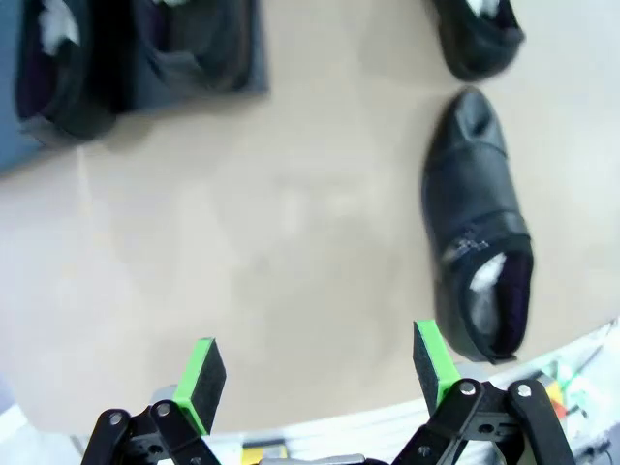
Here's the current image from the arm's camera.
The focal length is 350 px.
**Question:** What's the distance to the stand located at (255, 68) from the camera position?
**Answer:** The camera is 26.8 cm from the stand located at (255, 68).

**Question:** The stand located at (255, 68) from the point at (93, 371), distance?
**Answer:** I'd say 38.7 cm.

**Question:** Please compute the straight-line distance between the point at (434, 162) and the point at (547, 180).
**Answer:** Approximately 16.5 cm.

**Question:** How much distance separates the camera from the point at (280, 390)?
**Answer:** Around 36.0 cm.

